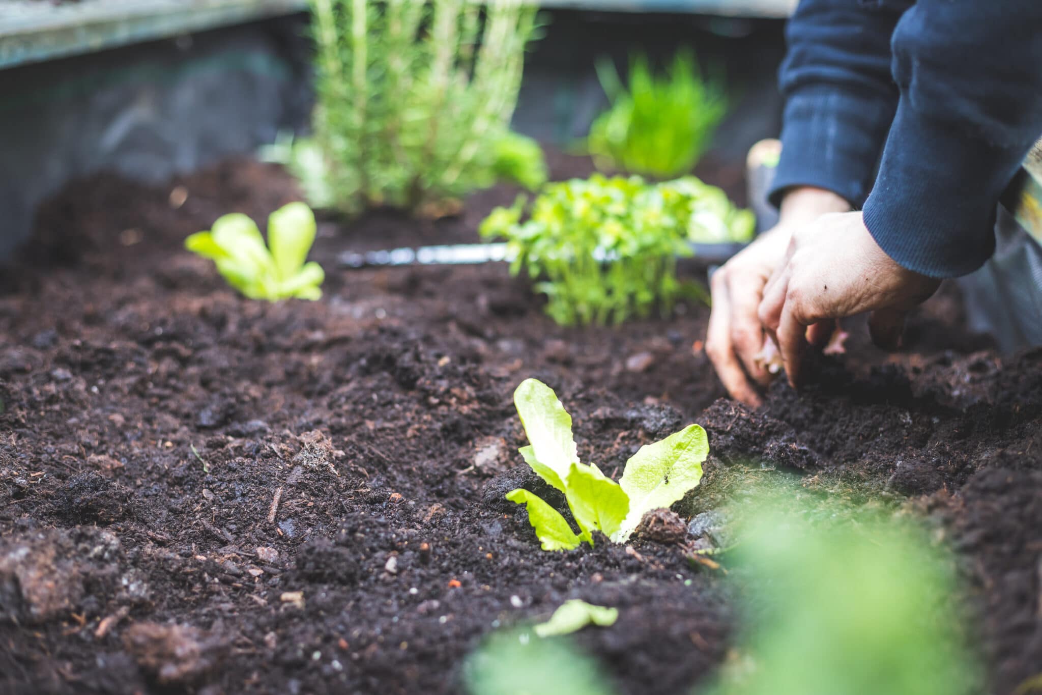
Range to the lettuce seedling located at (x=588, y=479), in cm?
40.7 cm or so.
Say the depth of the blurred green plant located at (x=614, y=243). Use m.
That's 0.605 m.
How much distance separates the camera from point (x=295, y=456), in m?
0.464 m.
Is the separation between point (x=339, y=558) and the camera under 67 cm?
Yep.
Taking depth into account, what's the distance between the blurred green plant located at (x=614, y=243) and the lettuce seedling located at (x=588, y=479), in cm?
I get 23.4 cm.
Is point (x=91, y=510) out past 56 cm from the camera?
Nope.
